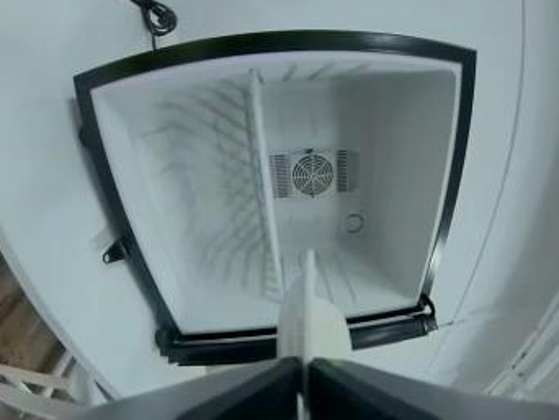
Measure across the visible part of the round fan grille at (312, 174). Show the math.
Physical size: about 7.8 cm
Edges: (298, 160), (326, 188)
Apparent size = sqrt((326 - 298)^2 + (188 - 160)^2) = 40 px
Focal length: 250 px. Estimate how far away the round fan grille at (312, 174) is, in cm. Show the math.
Depth = focal length * physical size / apparent size = 250 * 7.8 / 40 = 48.8 cm
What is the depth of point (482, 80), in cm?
79.7
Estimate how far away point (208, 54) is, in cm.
19.5
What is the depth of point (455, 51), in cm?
21.6
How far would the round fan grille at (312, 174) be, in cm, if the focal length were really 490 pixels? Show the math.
Depth = focal length * physical size / apparent size = 490 * 7.8 / 40 = 95.5 cm
